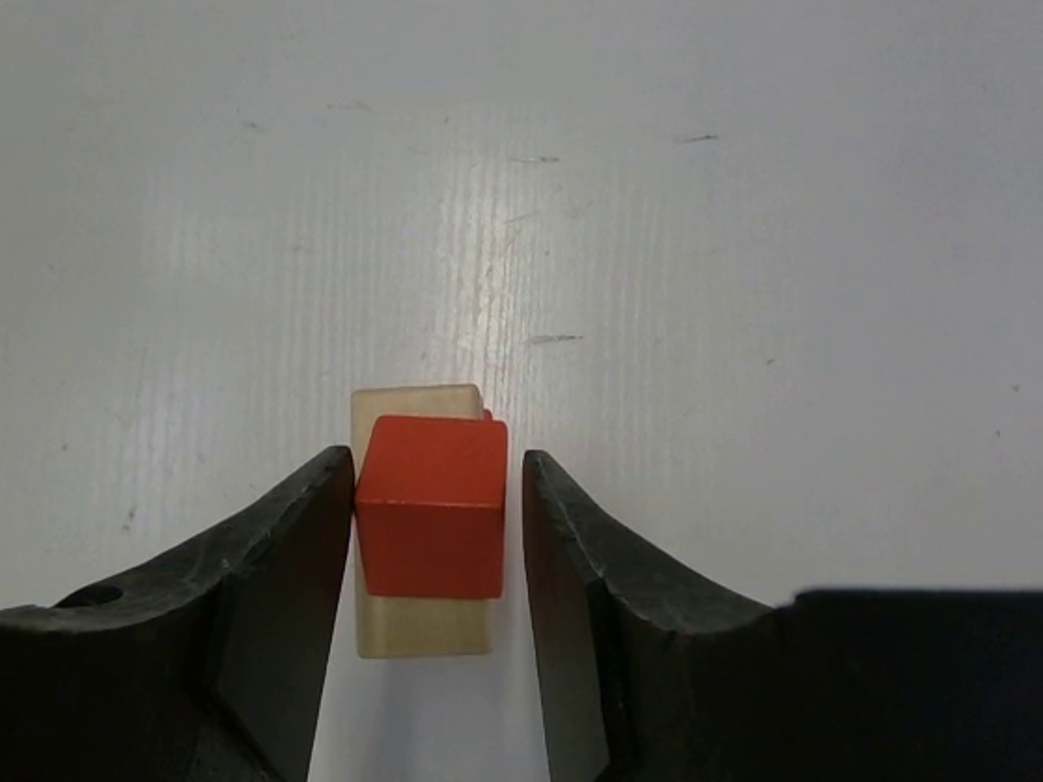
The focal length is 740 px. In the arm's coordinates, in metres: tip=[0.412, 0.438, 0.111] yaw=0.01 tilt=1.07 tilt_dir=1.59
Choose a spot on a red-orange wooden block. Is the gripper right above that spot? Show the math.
Red-orange wooden block: at (435, 471)
Spot straight below the gripper: (433, 465)
Offset right in the picture ≈ 0.001 m
Offset up in the picture ≈ -0.002 m
Picture right, in the arm's axes = (cos(yaw), sin(yaw)) = (cos(0.01), sin(0.01)) = (1.000, 0.010)
Picture up, in the arm's axes = (-sin(yaw), cos(yaw)) = (-0.010, 1.000)
Move = offset right * picture right + offset up * picture up = 0.001 * (1.000, 0.010) + (-0.002) * (-0.010, 1.000) = (0.001, -0.002) m
New position = tip + move = (0.412, 0.438) + (0.001, -0.002) = (0.413, 0.436) m
Distance to move = sqrt(0.001^2 + (-0.002)^2) = 0.002 m
Lined up (within 0.02 m)? 0.002 < 0.02, so yes
